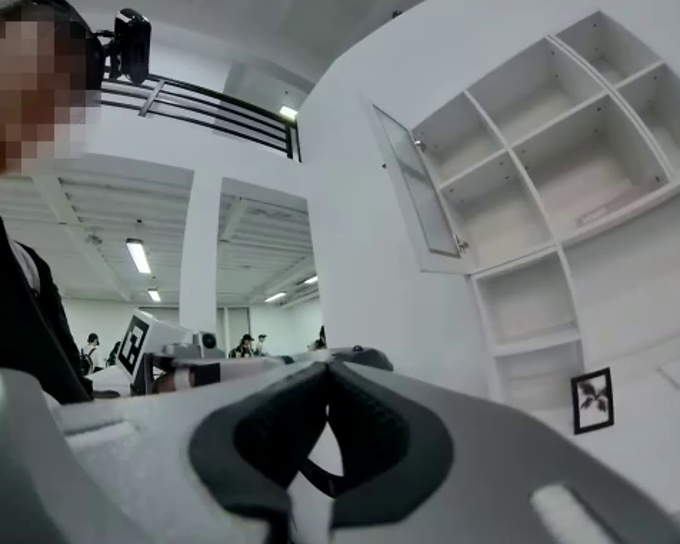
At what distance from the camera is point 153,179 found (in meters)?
1.199

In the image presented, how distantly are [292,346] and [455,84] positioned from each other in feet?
21.324

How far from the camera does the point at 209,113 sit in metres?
1.641

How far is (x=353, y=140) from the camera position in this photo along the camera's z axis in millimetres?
1434

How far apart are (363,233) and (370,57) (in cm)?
151.4

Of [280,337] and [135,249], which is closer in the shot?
[135,249]

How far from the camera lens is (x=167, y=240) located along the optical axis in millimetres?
2429

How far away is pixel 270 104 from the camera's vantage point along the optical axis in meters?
3.527

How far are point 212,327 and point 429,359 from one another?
45.98 inches

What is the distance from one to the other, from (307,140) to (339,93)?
22.46 inches

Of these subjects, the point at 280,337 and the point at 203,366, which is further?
the point at 280,337

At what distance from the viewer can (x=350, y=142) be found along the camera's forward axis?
1462 mm

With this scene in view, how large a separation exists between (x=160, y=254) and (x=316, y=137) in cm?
287.7

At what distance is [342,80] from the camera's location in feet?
5.156

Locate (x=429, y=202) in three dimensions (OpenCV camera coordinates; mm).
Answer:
(270, -207, 605)

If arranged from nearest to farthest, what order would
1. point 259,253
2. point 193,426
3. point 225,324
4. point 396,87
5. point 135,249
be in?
point 193,426 → point 396,87 → point 135,249 → point 259,253 → point 225,324

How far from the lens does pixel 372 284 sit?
1.272m

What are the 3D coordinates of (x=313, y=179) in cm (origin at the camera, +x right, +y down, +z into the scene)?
(-23.5, -83.8, 182.8)

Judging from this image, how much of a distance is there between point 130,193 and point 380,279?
97.34 inches

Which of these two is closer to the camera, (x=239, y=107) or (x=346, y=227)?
(x=346, y=227)

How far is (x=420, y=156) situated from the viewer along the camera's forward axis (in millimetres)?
746

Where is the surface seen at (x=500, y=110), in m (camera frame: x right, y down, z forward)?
(0.709, -0.678, 0.667)

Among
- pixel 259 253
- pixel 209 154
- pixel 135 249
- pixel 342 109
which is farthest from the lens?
pixel 259 253
